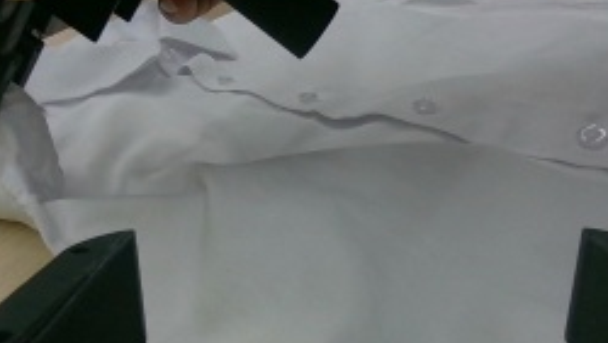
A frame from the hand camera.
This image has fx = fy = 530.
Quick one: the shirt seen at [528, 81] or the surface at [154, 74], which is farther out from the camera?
Of the surface at [154, 74] and the shirt seen at [528, 81], the more distant from the viewpoint is the surface at [154, 74].
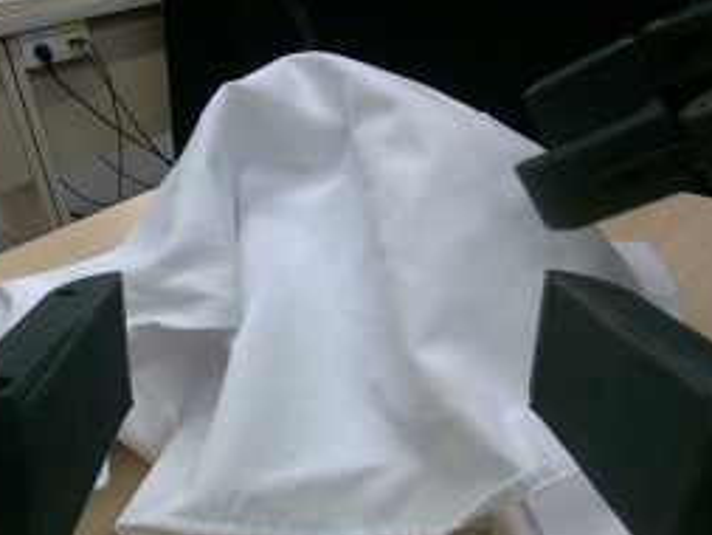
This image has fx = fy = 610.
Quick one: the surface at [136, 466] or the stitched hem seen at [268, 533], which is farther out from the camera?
Of the stitched hem seen at [268, 533] and the surface at [136, 466], the more distant from the viewpoint is the surface at [136, 466].
